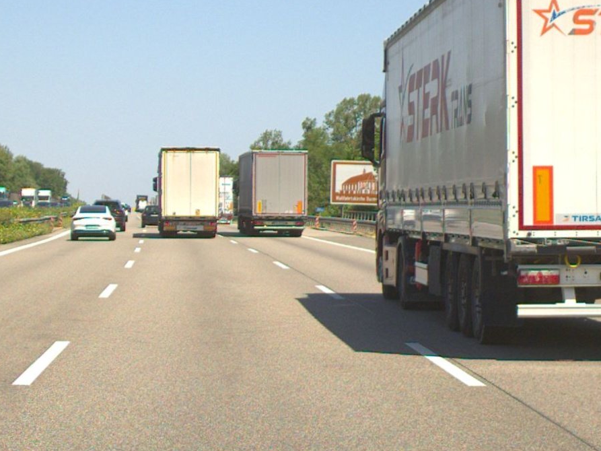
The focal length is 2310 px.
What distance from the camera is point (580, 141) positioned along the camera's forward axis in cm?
2130

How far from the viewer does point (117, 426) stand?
15.6 m

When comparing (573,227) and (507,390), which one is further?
(573,227)

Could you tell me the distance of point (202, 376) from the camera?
65.5ft

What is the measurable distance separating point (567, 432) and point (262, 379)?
463 cm

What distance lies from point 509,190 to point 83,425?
28.8ft

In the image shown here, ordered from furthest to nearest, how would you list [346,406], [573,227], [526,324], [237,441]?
1. [526,324]
2. [573,227]
3. [346,406]
4. [237,441]

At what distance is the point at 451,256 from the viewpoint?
30485 mm

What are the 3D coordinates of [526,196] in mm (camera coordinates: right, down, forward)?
(2188, -277, 22404)

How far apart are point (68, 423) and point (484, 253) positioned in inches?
444

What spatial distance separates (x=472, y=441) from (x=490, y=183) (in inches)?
411

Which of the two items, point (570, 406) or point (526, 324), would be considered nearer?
point (570, 406)

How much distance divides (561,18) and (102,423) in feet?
24.0

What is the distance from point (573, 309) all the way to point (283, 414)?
758cm

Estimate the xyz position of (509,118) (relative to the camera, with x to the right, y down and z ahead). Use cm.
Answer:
(212, -107, 2345)

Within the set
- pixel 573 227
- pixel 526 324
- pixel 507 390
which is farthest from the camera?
pixel 526 324

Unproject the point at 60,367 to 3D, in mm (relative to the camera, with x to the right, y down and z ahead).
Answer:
(-2180, 1280, 20896)

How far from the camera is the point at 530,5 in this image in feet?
71.9

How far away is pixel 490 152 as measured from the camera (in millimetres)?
24966

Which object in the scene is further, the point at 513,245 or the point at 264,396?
the point at 513,245

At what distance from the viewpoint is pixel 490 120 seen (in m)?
25.0

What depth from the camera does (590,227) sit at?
69.3ft

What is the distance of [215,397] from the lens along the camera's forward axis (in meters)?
17.8
